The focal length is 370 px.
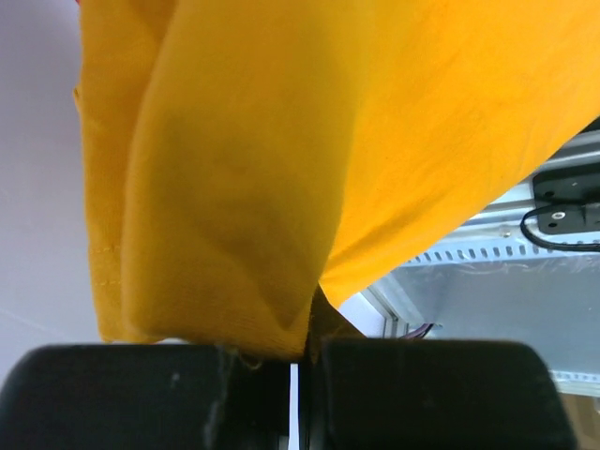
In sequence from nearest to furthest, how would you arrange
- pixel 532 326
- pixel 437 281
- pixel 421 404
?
pixel 421 404, pixel 437 281, pixel 532 326

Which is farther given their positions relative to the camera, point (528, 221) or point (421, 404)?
point (528, 221)

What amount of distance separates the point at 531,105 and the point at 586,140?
0.368 feet

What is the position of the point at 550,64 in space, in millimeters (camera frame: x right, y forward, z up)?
(108, 158, 71)

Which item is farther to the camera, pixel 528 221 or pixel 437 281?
pixel 437 281

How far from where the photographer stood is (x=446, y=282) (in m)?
0.43

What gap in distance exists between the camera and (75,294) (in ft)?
0.64

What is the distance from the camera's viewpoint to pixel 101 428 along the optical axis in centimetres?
2.9

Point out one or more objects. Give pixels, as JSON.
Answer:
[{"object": "orange t-shirt", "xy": [280, 141]}]

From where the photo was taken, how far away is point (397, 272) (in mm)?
437

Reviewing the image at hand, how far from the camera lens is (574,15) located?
0.15 meters

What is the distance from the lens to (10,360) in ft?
0.56

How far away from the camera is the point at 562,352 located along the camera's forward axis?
518 mm

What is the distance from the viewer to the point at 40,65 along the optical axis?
0.628 feet

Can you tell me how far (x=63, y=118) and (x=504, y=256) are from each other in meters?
0.38

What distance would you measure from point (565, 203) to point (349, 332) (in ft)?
0.95

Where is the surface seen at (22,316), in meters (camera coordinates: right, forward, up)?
(-0.134, 0.175, -0.043)

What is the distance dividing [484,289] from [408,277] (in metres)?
0.09
